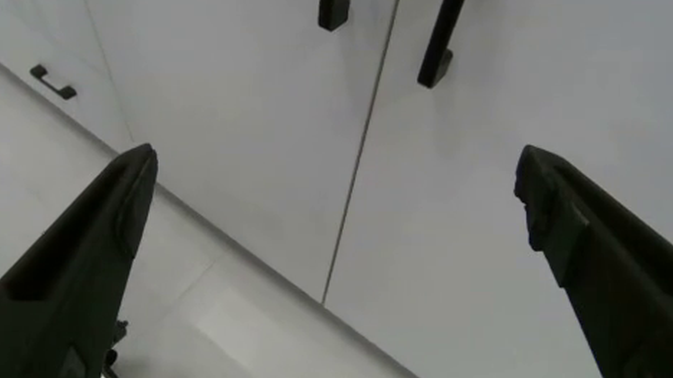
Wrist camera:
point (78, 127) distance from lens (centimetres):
95.4
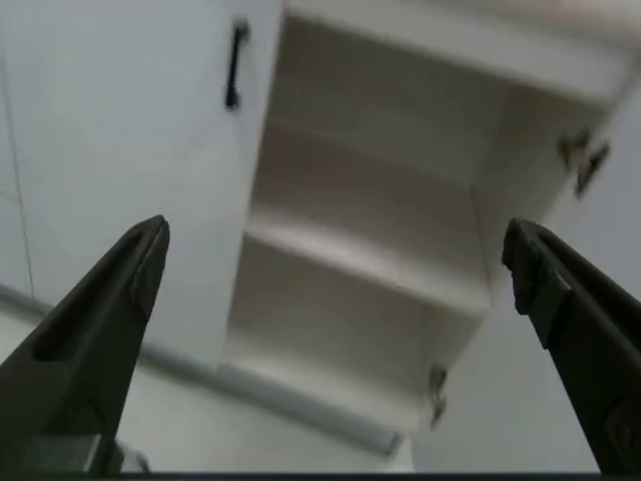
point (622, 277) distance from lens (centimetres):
37.7
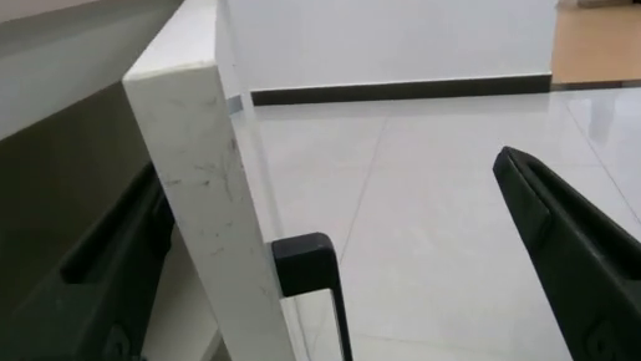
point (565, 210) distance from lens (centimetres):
9.5
